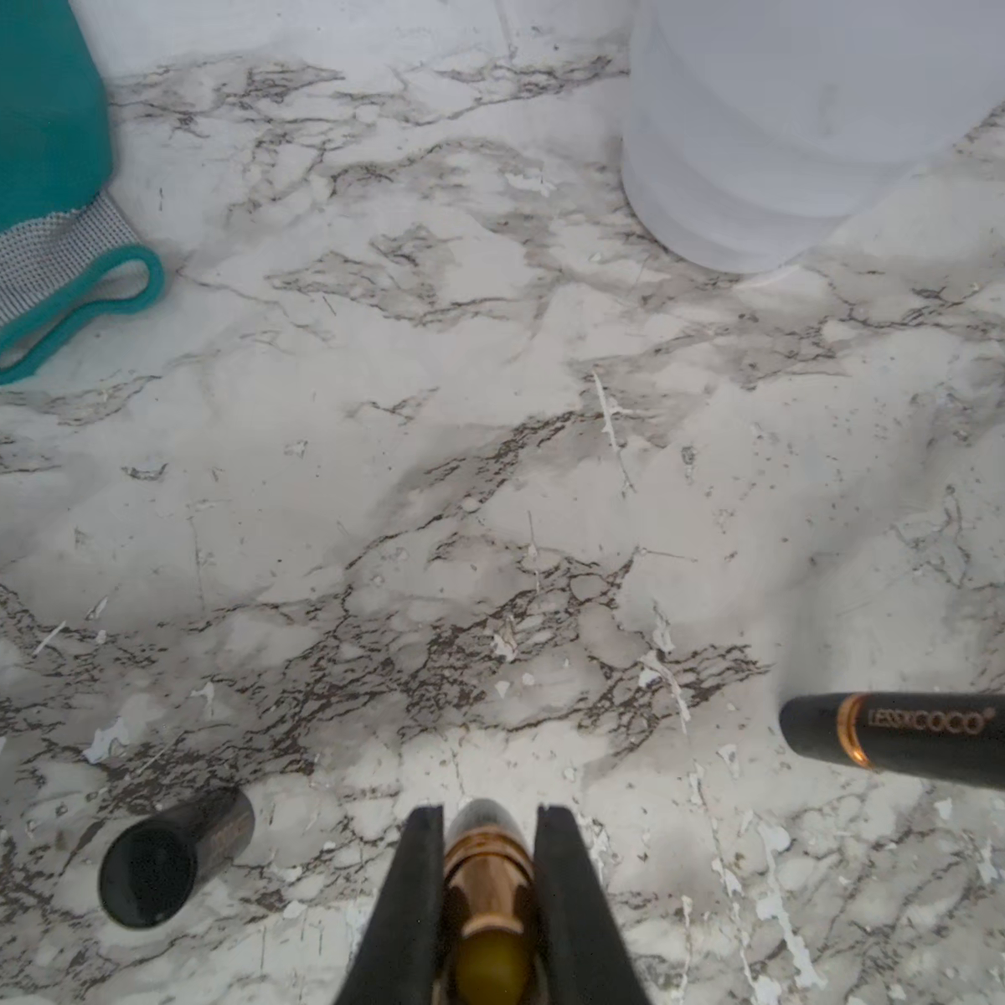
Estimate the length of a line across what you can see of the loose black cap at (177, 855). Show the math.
Physical size ≈ 1.8 cm
Edge pixels: (144, 819), (204, 883)
Size in the image = √((204 − 144)² + (883 − 819)²) = 88 px
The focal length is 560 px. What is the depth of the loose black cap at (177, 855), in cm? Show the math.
Distance = focal length × physical size ÷ size in the image = 560 × 1.8 ÷ 88 = 11.5 cm
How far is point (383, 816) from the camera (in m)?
0.17
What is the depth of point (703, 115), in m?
0.17
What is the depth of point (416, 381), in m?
0.20
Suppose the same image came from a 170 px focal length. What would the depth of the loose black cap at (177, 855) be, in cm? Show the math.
Distance = focal length × physical size ÷ size in the image = 170 × 1.8 ÷ 88 = 3.5 cm
